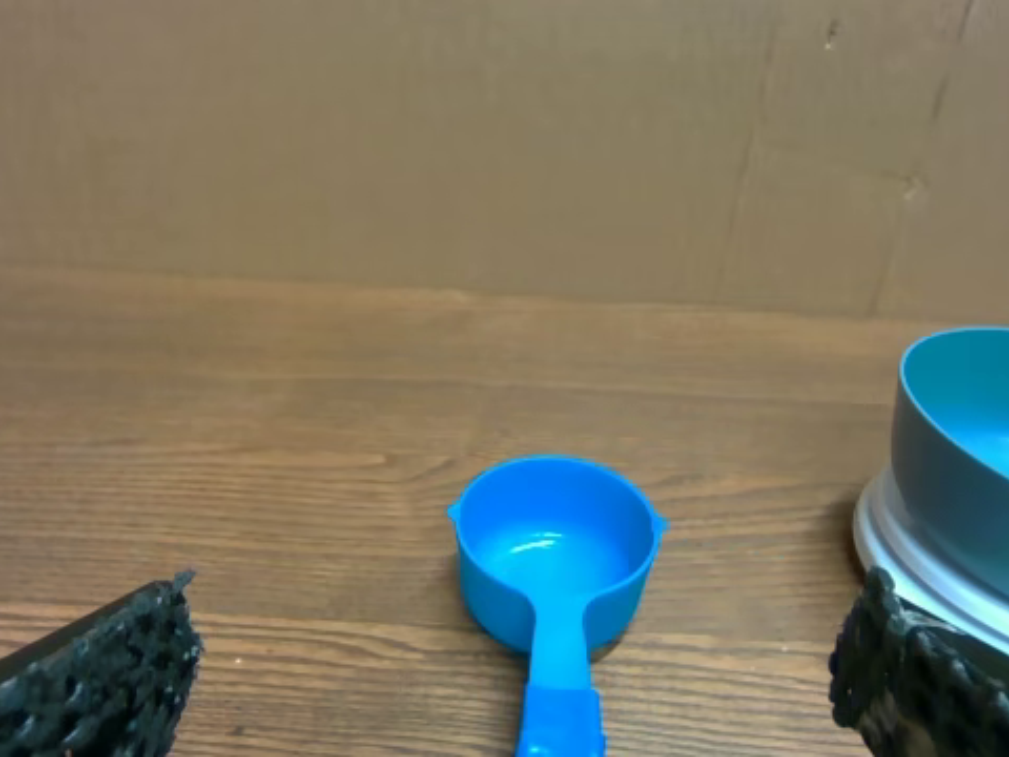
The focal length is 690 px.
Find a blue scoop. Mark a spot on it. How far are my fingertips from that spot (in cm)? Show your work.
Where the fingertips would meet: pixel (523, 622), depth ≈ 9.5 cm
Blue scoop: pixel (558, 526), depth ≈ 33.4 cm
Forward = object depth - fingertip depth = 33.4 - 9.5 = 23.9 cm
Right of the fingertips ≈ 1.4 cm
Down from the fingertips ≈ 3.8 cm
Total distance = √(forward² + right² + down²) = √(23.9² + 1.4² + 3.8²) = 24.2 cm
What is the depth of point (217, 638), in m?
0.28
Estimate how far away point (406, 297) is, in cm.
59.1
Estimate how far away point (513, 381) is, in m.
0.48
